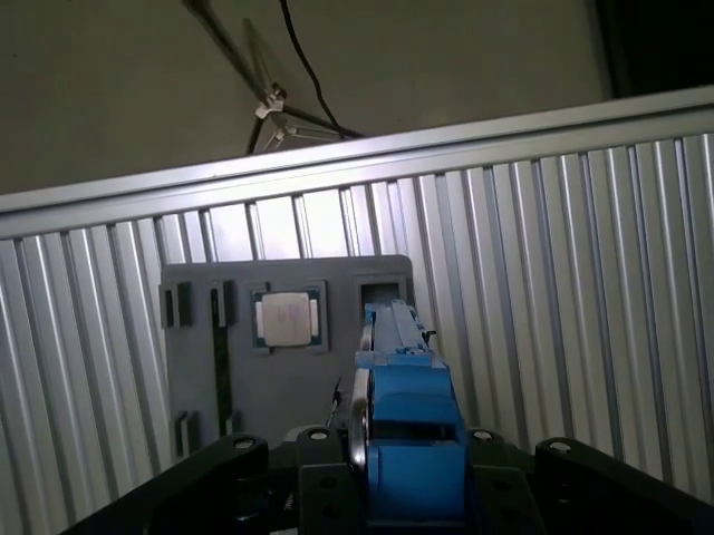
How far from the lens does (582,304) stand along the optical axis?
0.366 metres

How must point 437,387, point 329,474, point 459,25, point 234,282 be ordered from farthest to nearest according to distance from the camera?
point 459,25 > point 234,282 > point 437,387 > point 329,474

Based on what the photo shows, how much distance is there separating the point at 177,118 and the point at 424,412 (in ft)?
3.974

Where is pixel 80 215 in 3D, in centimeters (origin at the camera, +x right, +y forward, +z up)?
(-22.9, 36.3, 4.8)

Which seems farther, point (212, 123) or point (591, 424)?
point (212, 123)

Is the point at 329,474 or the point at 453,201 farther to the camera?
the point at 453,201

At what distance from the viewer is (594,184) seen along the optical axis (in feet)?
1.192

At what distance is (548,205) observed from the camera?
36.4cm

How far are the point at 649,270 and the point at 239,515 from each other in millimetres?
382

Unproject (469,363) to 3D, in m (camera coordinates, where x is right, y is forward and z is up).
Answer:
(0.094, 0.369, -0.075)

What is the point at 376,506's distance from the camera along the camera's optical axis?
3.96 inches

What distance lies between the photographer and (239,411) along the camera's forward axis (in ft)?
1.187

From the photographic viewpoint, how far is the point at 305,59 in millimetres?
1121

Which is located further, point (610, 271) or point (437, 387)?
point (610, 271)

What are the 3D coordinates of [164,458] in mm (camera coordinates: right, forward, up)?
(-162, 370, -156)

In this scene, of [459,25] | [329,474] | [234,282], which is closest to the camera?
[329,474]

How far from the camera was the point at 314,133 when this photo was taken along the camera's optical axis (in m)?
1.012

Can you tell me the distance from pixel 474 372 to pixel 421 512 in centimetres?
28.2

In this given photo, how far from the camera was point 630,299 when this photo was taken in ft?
1.200

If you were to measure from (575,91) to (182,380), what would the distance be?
1172 millimetres

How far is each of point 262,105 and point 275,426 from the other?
648 millimetres

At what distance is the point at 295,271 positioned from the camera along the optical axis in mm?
359

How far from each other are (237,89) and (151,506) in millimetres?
1198
